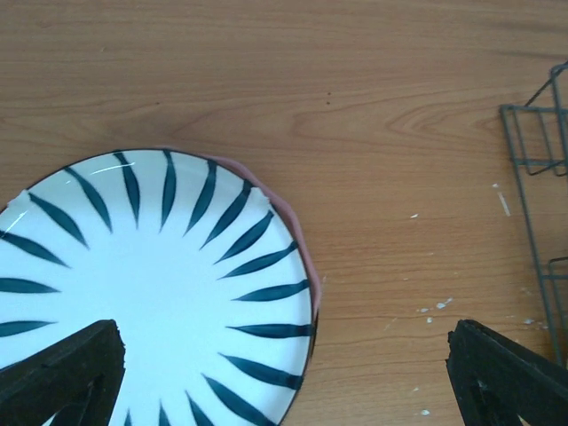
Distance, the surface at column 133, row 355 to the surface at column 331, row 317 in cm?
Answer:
About 15.0 cm.
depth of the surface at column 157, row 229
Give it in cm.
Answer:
About 21.9 cm.
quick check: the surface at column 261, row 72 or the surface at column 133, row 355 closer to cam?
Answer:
The surface at column 133, row 355.
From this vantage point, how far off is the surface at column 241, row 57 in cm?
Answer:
About 32.4 cm.
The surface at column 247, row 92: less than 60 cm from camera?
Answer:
Yes.
